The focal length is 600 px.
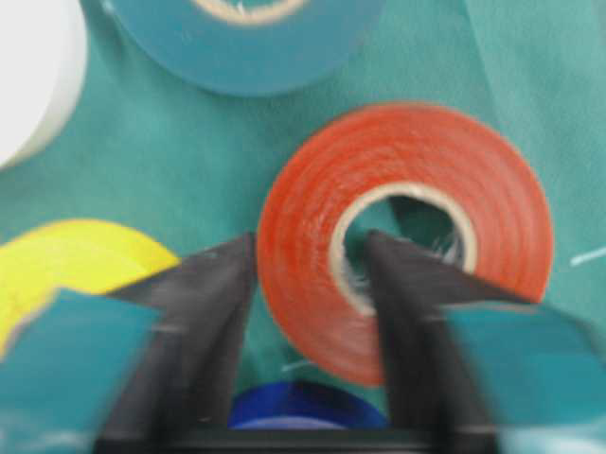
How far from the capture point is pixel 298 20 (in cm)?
14.1

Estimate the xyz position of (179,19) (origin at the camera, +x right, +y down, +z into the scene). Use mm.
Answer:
(-27, -48, 143)

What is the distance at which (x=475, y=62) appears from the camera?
0.158 m

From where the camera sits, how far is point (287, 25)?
0.463 ft

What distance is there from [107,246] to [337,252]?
0.208ft

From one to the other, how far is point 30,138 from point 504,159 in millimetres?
117

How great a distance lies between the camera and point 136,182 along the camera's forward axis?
0.174 meters

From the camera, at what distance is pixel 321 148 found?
0.452ft

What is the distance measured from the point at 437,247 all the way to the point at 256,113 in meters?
0.061

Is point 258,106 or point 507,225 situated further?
point 258,106

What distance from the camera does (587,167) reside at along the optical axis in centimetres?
16.4

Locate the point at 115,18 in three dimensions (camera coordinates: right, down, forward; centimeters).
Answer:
(-4.8, -5.5, 16.2)

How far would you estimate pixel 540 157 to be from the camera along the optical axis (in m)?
0.164

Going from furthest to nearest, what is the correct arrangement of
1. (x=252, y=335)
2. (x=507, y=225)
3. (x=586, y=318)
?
(x=252, y=335) > (x=507, y=225) > (x=586, y=318)

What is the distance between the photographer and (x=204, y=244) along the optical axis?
178 mm

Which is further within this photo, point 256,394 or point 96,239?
point 256,394

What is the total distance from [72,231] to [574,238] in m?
0.140

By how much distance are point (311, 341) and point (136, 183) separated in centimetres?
7.0

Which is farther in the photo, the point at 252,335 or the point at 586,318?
the point at 252,335

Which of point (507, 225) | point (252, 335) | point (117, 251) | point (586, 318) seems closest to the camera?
point (586, 318)

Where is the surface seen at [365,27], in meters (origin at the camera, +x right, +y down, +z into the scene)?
(0.017, -0.045, 0.140)

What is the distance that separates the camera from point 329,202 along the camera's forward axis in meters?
0.139
